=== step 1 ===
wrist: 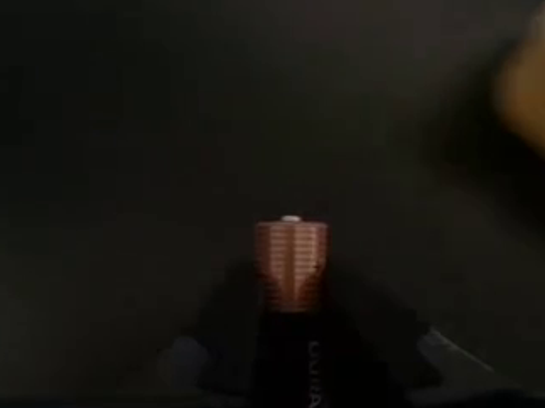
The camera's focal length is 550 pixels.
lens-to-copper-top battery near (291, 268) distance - 10.0 centimetres
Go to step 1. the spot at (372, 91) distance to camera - 26.9 centimetres
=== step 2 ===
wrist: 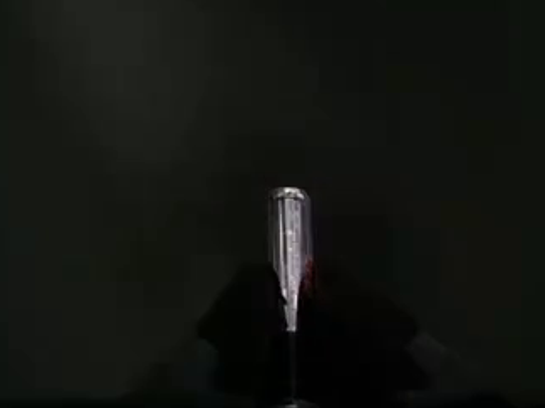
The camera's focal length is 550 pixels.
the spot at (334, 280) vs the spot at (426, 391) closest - the spot at (426, 391)
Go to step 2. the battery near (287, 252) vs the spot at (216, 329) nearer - the spot at (216, 329)
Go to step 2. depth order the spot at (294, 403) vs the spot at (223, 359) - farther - the spot at (294, 403)
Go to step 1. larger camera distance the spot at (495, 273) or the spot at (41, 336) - the spot at (495, 273)
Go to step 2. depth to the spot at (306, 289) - 10.0 centimetres
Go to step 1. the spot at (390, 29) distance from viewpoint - 28.3 centimetres
